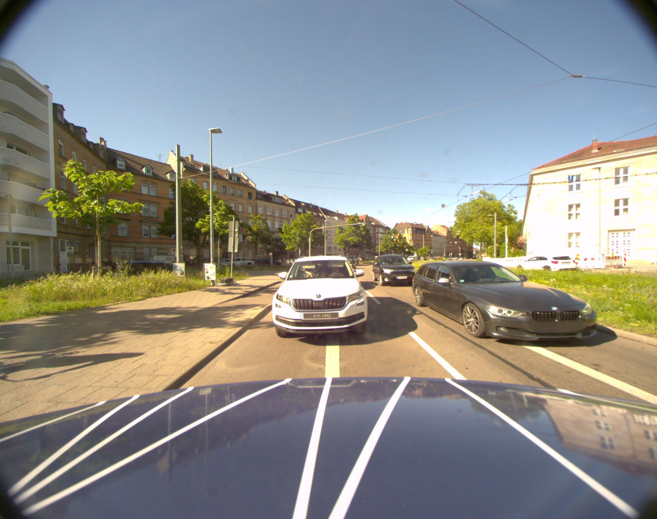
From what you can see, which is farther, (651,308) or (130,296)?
(130,296)

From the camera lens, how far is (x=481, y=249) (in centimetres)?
5930

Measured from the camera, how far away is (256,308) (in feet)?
25.9

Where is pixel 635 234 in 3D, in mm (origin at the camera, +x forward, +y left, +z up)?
(25432, -33693, 3087)

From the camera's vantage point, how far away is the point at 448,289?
16.8ft

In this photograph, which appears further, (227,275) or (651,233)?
(651,233)

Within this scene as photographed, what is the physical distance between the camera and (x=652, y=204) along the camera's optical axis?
972 inches

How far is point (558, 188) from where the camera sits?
95.7 ft

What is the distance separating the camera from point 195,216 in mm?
28738

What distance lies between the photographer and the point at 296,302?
4.08 meters

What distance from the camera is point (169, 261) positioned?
38325mm

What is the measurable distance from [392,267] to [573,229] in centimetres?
3145

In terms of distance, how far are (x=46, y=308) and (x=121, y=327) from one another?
13.0 feet

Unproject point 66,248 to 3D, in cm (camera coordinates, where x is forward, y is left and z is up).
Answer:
(2350, 2679, 134)

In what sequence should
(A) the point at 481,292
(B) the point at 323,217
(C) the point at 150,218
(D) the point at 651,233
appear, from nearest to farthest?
1. (A) the point at 481,292
2. (D) the point at 651,233
3. (C) the point at 150,218
4. (B) the point at 323,217

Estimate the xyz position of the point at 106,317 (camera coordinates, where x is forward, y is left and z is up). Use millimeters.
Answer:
(6295, 6082, -1504)

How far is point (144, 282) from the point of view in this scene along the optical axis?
31.8 ft

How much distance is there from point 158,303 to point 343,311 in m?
7.66

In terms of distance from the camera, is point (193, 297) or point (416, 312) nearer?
point (416, 312)

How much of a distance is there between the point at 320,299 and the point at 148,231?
1867 inches

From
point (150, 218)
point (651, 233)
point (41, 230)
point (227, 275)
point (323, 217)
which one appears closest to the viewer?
point (227, 275)

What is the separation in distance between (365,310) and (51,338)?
631 centimetres

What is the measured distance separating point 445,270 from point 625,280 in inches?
371
